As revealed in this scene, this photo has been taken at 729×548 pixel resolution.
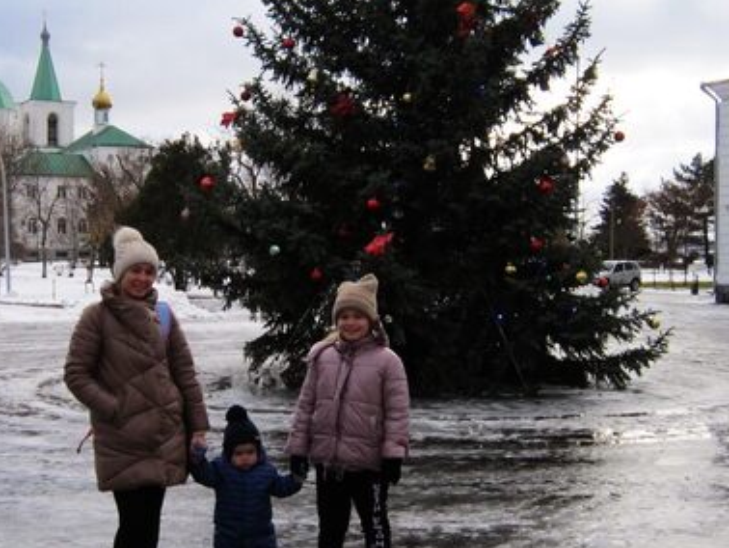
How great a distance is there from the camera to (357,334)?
17.8 feet

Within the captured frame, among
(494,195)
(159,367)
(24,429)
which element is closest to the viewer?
(159,367)

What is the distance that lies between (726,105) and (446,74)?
35.4 meters

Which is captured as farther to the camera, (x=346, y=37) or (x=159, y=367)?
(x=346, y=37)

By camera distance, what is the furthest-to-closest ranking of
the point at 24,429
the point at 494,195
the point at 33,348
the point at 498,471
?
the point at 33,348 > the point at 494,195 > the point at 24,429 > the point at 498,471

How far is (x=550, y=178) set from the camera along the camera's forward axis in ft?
43.2

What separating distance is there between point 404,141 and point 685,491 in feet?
19.3

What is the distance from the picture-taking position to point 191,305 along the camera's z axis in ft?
126

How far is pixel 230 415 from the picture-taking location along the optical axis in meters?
5.32

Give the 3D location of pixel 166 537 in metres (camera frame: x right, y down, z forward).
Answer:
(-1.19, 1.58, 6.85)

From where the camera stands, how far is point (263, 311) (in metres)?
13.9

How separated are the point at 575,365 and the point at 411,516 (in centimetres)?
740

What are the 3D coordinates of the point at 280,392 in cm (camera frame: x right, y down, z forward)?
(-104, 146, 1417)

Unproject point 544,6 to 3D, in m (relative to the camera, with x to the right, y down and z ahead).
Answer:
(2.06, -3.07, 13.62)

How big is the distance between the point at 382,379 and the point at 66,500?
3449 millimetres

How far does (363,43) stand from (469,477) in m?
6.40

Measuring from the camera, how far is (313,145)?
13.1 metres

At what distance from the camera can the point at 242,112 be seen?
1345 centimetres

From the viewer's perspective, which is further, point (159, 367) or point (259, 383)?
point (259, 383)

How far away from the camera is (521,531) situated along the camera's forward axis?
712cm

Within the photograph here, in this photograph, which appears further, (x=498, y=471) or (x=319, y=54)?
(x=319, y=54)

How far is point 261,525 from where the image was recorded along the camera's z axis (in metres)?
5.24

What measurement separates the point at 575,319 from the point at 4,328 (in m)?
17.1
